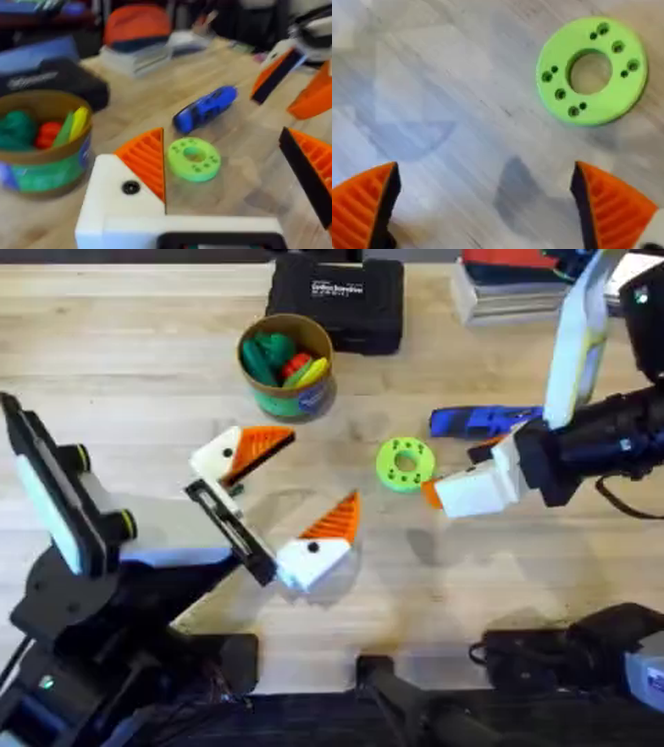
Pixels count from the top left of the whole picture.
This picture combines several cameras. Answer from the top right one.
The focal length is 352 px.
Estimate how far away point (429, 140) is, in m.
0.379
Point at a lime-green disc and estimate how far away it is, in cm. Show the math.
Pixel: (593, 71)
Edge pixels: (567, 24), (615, 118)
Size in pixels = sqrt((615 - 567)^2 + (118 - 24)^2) = 106 px
Real size: about 8.8 cm
Depth = focal length * real size / size in pixels = 352 * 8.8 / 106 = 29.2 cm
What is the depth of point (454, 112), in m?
0.365
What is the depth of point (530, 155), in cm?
33.8
